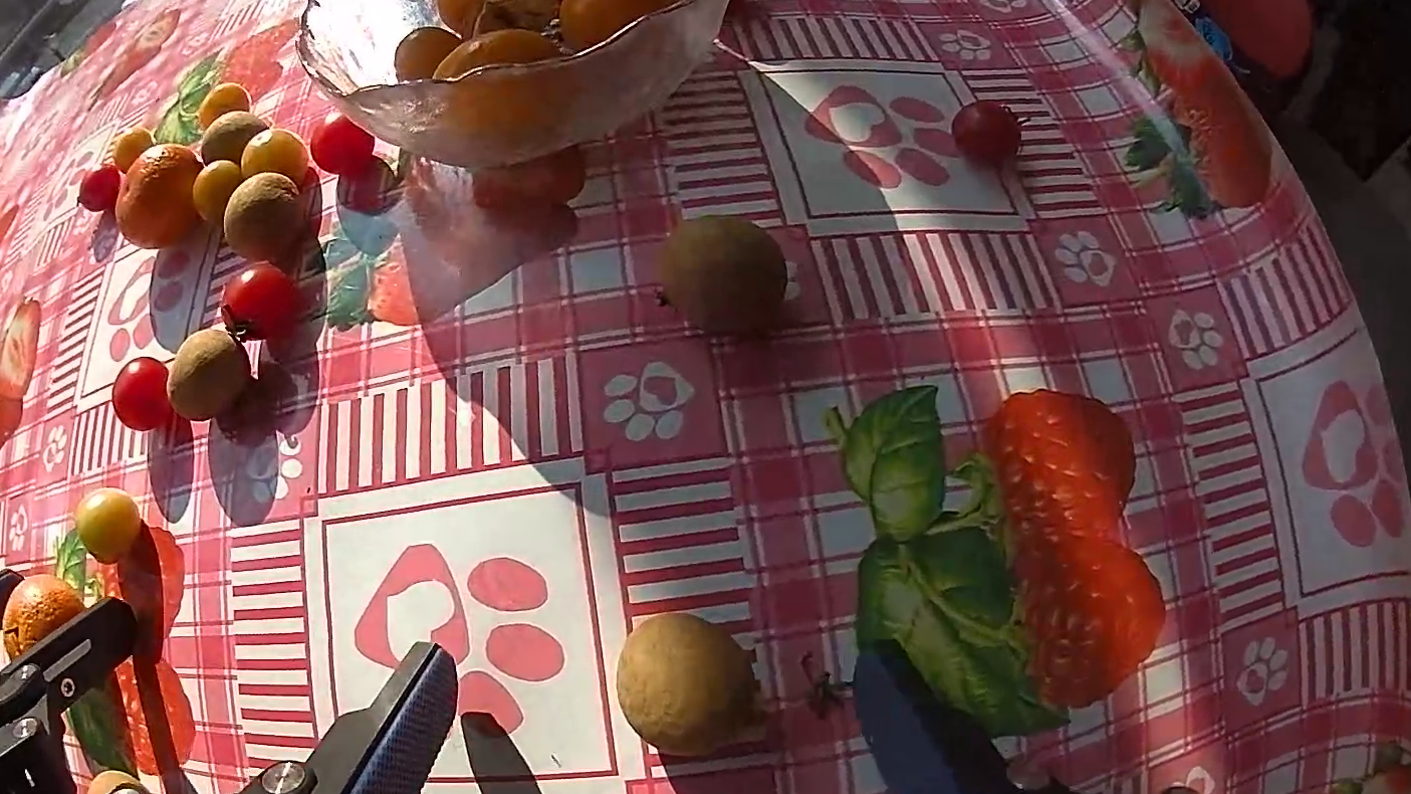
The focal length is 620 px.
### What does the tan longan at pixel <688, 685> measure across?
Around 2.5 cm.

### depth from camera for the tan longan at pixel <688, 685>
Around 10.1 cm.

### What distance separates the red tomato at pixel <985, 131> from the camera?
Around 13.1 cm.

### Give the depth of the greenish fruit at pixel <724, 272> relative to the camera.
Around 11.8 cm.

